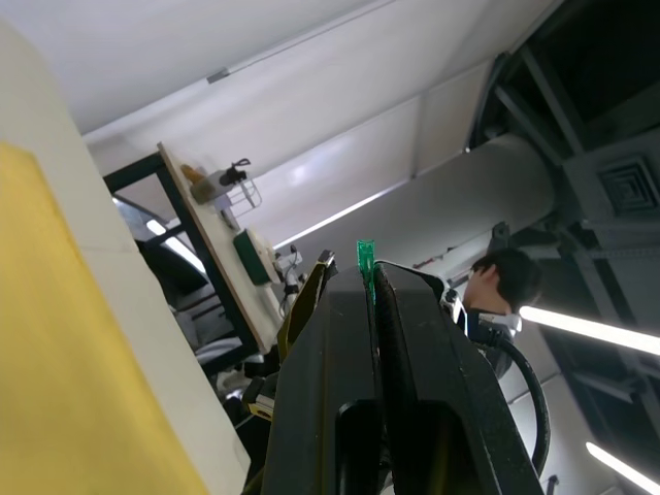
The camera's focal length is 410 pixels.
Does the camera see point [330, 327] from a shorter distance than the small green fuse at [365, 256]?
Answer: yes
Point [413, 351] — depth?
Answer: The camera is 63 mm from point [413, 351].
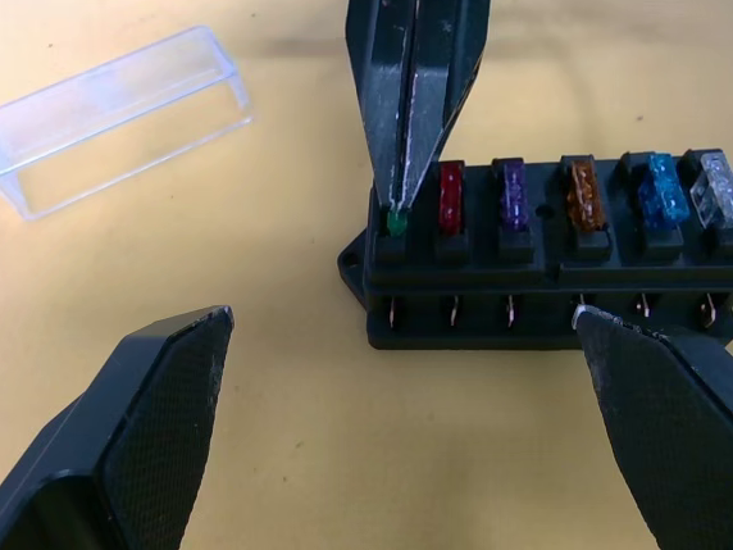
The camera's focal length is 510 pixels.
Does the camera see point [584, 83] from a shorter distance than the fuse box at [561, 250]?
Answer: no
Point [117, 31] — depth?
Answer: The camera is 223 mm from point [117, 31].
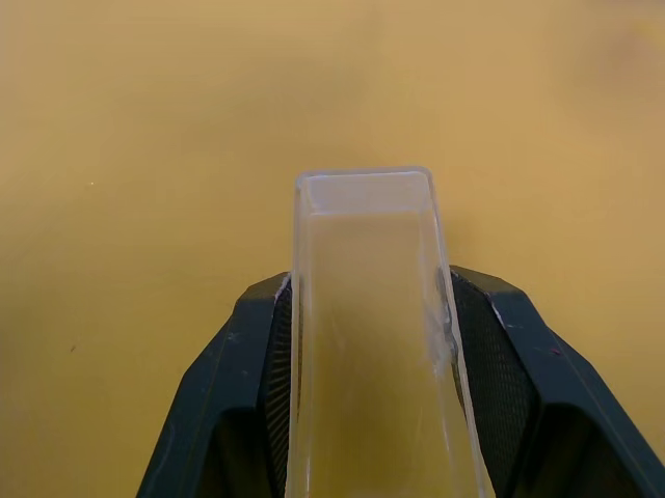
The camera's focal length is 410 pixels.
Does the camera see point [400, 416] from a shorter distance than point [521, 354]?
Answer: no
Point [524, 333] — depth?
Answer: The camera is 65 mm from point [524, 333].
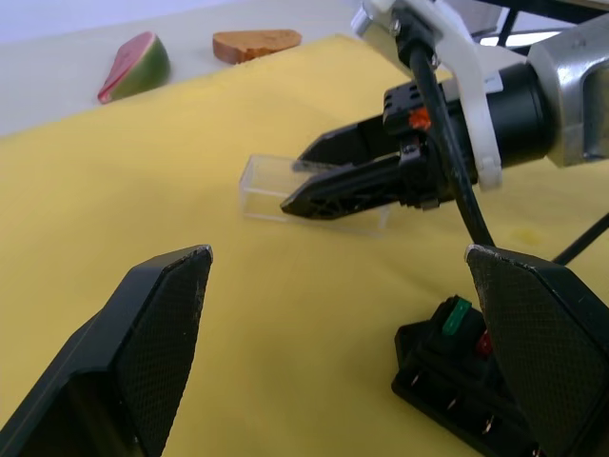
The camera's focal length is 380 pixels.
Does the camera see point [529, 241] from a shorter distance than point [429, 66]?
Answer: no
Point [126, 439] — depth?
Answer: The camera is 61 mm from point [126, 439].
